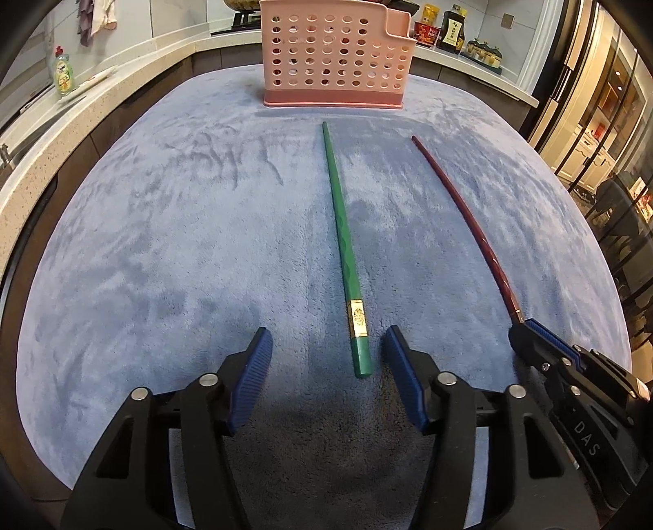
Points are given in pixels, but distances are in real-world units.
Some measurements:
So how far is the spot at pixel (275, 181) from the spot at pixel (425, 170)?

Roughly 13.2cm in a straight line.

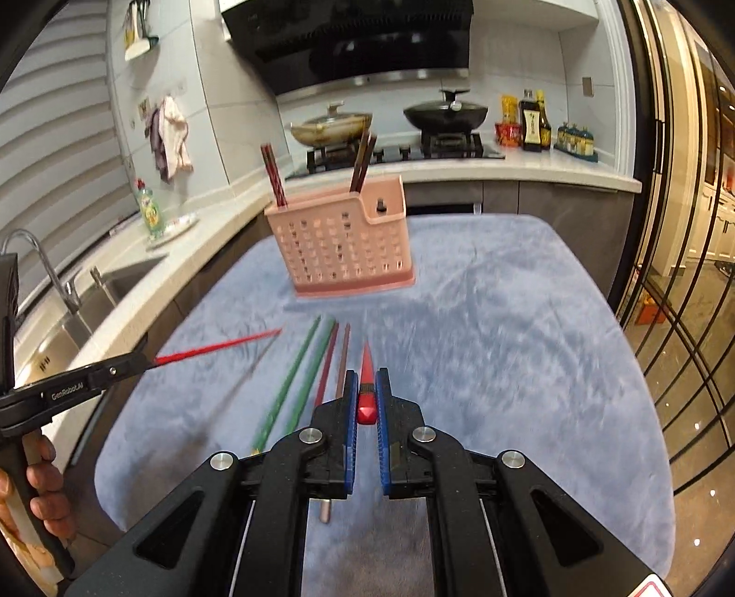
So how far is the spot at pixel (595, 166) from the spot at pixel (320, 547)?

Roughly 127.1cm in a straight line.

